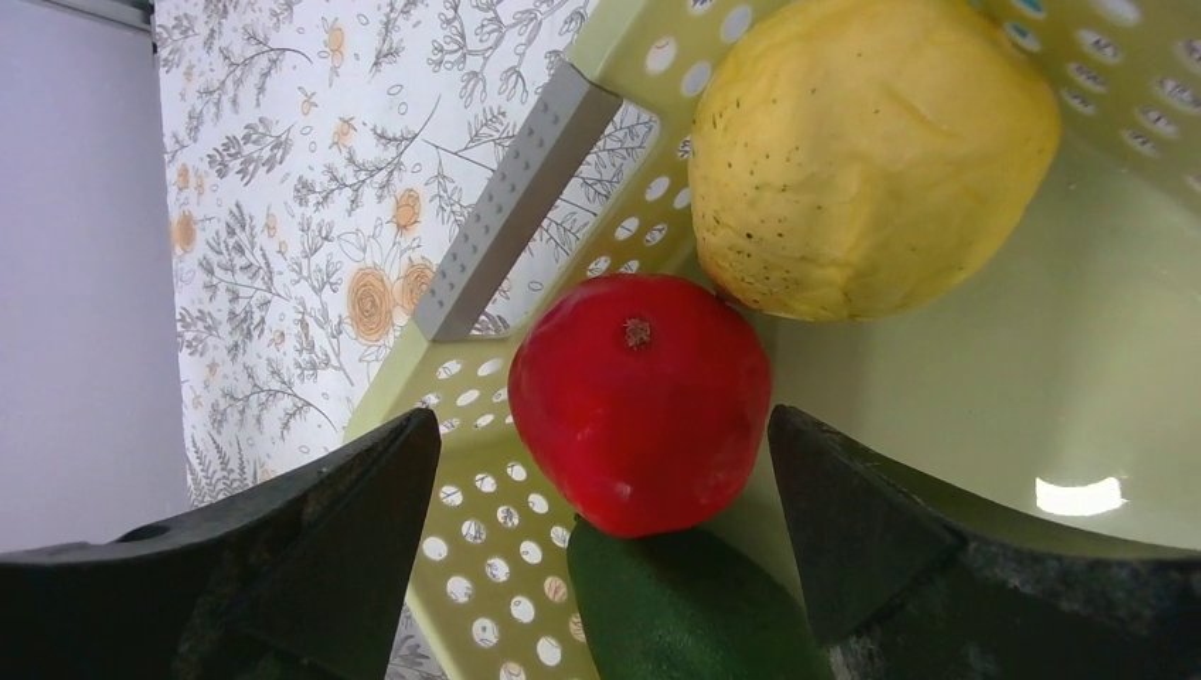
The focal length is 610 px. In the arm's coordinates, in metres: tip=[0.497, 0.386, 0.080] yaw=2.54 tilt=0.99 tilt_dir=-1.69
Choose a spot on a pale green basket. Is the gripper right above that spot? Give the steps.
Pale green basket: at (1019, 388)
Spot straight below the gripper: (603, 422)
Gap right in the picture ≈ 0.083 m
Gap up in the picture ≈ 0.007 m
Picture right, in the arm's axes = (cos(yaw), sin(yaw)) = (cos(2.54), sin(2.54)) = (-0.824, 0.566)
Picture up, in the arm's axes = (-sin(yaw), cos(yaw)) = (-0.566, -0.824)
Move = gap right * picture right + gap up * picture up = 0.083 * (-0.824, 0.566) + 0.007 * (-0.566, -0.824) = (-0.072, 0.041) m
Goal = tip + move = (0.497, 0.386) + (-0.072, 0.041) = (0.425, 0.427) m
Length of the move = sqrt((-0.072)^2 + 0.041^2) = 0.083 m
Lined up (within 0.02 m)? 0.083 >= 0.02, so no
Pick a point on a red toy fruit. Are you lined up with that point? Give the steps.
Red toy fruit: at (639, 371)
Spot straight below the gripper: (603, 422)
Gap right in the picture ≈ 0.010 m
Gap up in the picture ≈ 0.013 m
Picture right, in the arm's axes = (cos(yaw), sin(yaw)) = (cos(2.54), sin(2.54)) = (-0.824, 0.566)
Picture up, in the arm's axes = (-sin(yaw), cos(yaw)) = (-0.566, -0.824)
Move = gap right * picture right + gap up * picture up = 0.010 * (-0.824, 0.566) + 0.013 * (-0.566, -0.824) = (-0.016, -0.005) m
Goal = tip + move = (0.497, 0.386) + (-0.016, -0.005) = (0.481, 0.381) m
Length of the move = sqrt((-0.016)^2 + (-0.005)^2) = 0.017 m
Lined up (within 0.02 m)? 0.017 < 0.02, so yes
